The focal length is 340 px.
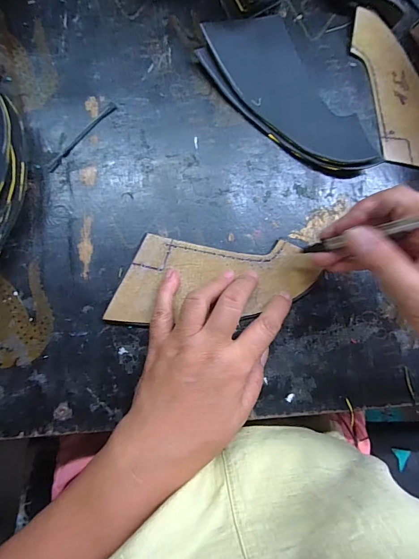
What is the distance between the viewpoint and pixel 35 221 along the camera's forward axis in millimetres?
274

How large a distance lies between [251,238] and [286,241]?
0.030m

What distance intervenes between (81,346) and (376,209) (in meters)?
0.235

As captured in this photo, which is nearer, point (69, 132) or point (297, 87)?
point (69, 132)

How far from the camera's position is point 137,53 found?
0.971 ft

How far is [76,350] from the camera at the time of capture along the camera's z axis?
0.873 feet

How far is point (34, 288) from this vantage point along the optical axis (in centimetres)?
26.7

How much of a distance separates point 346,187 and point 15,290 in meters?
0.297

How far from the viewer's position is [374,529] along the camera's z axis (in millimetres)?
176

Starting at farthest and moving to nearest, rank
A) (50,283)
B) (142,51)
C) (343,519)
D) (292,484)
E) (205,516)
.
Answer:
(142,51) > (50,283) > (292,484) > (205,516) > (343,519)

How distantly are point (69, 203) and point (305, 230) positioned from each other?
7.96 inches

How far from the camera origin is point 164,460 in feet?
0.717

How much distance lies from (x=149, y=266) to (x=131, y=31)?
0.206m

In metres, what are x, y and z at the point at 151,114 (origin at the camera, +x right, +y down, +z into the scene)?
(-0.050, -0.141, 0.294)

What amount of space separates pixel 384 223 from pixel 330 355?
0.414 feet

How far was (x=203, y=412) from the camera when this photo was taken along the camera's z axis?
0.228 metres

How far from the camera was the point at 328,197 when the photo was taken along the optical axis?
31.5 centimetres

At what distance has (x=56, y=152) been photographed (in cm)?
27.9

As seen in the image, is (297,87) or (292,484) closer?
(292,484)

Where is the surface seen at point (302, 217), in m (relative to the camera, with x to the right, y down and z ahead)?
(0.084, -0.056, 0.309)

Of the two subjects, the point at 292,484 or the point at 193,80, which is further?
the point at 193,80

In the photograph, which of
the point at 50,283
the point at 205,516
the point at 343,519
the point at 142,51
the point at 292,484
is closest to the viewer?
the point at 343,519

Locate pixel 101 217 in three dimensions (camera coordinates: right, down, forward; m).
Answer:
(-0.088, -0.051, 0.280)
